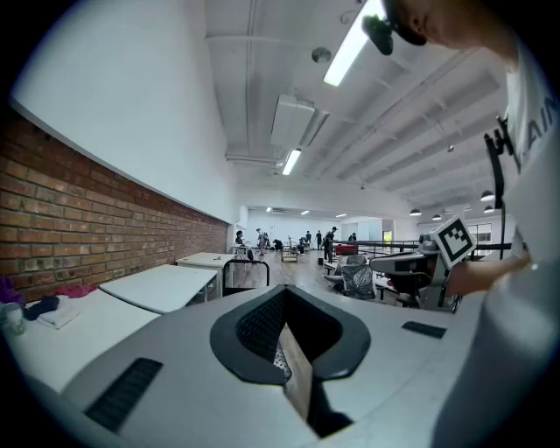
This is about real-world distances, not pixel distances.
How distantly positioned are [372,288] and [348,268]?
1.626 ft

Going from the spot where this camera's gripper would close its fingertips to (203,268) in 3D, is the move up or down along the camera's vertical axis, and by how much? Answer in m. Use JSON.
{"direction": "down", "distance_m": 0.482}

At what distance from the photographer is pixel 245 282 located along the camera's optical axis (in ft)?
9.40

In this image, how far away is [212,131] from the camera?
5.510ft

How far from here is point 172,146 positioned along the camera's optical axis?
89.2cm

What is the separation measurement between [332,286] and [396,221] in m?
4.55

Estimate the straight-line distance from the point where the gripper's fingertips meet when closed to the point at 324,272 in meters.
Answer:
4.20

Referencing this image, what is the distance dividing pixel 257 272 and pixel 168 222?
2.94 meters

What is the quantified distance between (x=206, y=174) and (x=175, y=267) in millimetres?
1350

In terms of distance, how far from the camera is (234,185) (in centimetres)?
390.6

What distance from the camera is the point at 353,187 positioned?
4.79 metres

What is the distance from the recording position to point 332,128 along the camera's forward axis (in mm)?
2432

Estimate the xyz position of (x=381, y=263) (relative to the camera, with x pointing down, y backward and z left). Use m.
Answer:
(0.074, -0.196, -0.176)

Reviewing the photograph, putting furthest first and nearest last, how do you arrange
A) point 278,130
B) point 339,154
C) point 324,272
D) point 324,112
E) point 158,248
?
point 324,272
point 339,154
point 278,130
point 324,112
point 158,248

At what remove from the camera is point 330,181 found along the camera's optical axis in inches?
186.13

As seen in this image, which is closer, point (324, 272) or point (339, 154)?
point (339, 154)

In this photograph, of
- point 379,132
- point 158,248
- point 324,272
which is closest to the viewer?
point 158,248

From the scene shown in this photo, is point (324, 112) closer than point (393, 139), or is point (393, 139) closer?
point (324, 112)

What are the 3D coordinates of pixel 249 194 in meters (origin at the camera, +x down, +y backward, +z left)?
(-0.920, -4.328, 1.063)

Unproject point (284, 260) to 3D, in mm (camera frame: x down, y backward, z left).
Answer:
(1562, -5267, -134)

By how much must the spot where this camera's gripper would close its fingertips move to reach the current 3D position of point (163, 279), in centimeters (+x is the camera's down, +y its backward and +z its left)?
(37.3, -62.9, 88.1)

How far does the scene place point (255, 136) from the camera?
8.866ft

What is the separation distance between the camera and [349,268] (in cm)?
196.1

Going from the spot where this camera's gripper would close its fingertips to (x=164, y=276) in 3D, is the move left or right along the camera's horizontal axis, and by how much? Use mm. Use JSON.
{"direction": "left", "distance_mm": 940}

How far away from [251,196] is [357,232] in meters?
4.35

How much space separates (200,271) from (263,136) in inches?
115.41

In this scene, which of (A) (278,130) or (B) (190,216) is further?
(A) (278,130)
